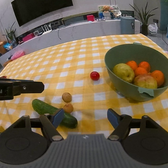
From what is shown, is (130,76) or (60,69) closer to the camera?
(130,76)

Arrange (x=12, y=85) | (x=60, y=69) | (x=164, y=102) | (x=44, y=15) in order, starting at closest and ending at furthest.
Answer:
(x=12, y=85)
(x=164, y=102)
(x=60, y=69)
(x=44, y=15)

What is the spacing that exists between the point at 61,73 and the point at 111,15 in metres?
1.820

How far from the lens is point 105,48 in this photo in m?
0.449

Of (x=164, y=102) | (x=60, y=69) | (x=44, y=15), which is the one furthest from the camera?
(x=44, y=15)

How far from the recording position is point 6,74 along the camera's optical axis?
1.728 feet

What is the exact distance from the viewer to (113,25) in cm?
147.9

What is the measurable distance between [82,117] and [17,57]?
2.141 m

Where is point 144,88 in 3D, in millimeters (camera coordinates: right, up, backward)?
(110, -7, -151)

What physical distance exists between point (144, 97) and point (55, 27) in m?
2.101

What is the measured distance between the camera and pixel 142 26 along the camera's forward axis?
1.433 m

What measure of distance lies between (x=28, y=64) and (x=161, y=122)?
0.667 metres

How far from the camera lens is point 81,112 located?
0.238 metres

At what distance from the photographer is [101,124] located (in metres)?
0.206

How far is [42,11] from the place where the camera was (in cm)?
138.6

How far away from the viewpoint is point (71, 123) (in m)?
0.196

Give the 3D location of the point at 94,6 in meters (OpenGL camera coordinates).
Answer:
(0.201, 1.512, -1.424)

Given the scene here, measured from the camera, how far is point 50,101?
284 millimetres

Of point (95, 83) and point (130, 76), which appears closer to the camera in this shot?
point (130, 76)

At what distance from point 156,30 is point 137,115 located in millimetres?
2183

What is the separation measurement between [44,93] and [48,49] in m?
0.401

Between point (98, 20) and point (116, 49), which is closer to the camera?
point (116, 49)

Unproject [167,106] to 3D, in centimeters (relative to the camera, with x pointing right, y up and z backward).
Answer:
(22.7, -6.0, -18.7)
